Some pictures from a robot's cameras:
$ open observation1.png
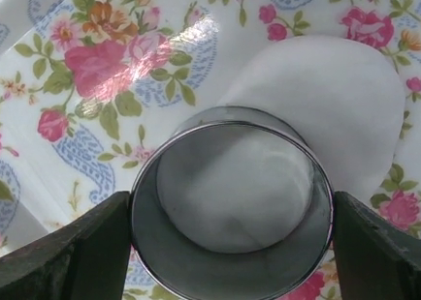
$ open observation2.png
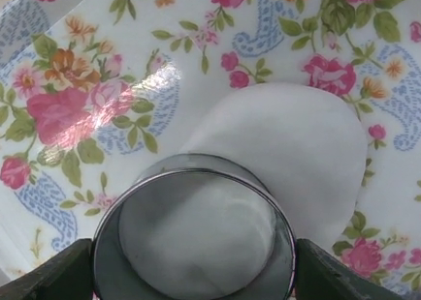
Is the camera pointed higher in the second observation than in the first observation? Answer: yes
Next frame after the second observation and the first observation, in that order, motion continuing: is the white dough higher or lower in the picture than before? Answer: higher
